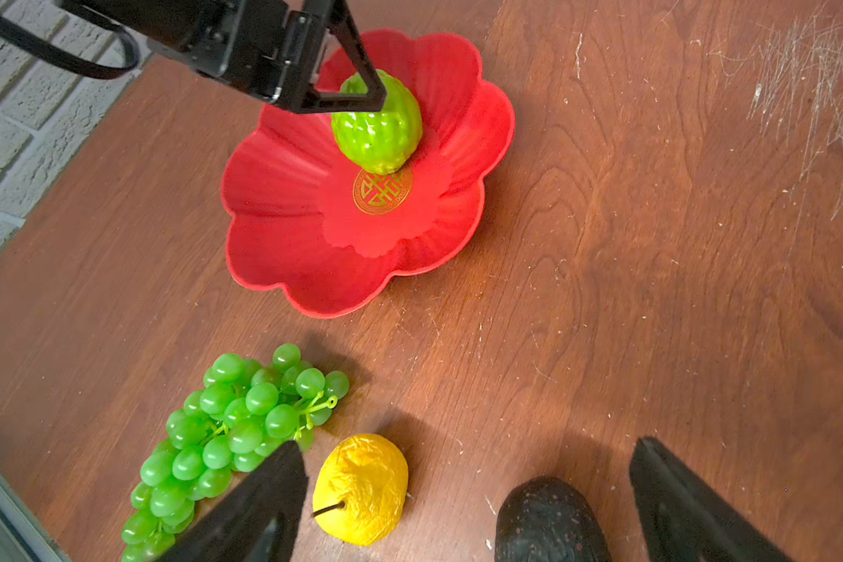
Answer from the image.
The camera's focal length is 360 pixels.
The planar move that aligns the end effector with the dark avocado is 4 cm to the right and 9 cm down.
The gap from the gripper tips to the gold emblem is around 27 cm.
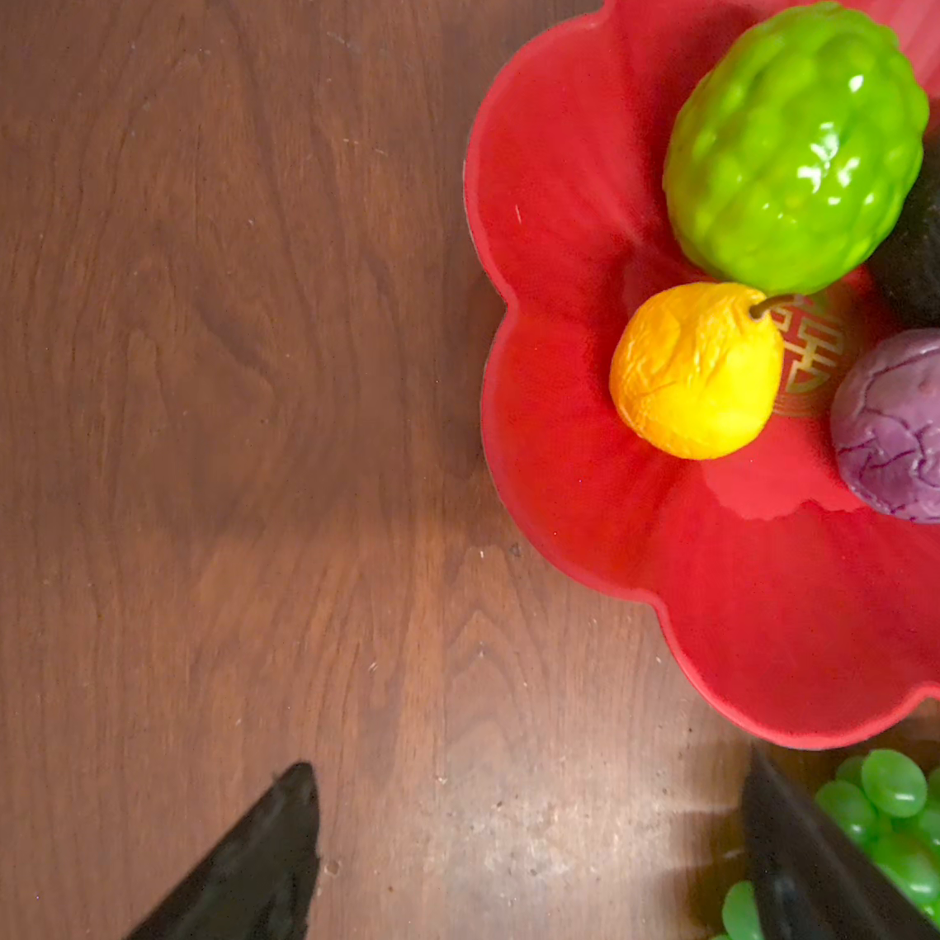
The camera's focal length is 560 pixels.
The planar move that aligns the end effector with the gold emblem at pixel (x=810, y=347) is 11 cm to the right and 3 cm up.
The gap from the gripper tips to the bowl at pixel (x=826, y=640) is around 12 cm.
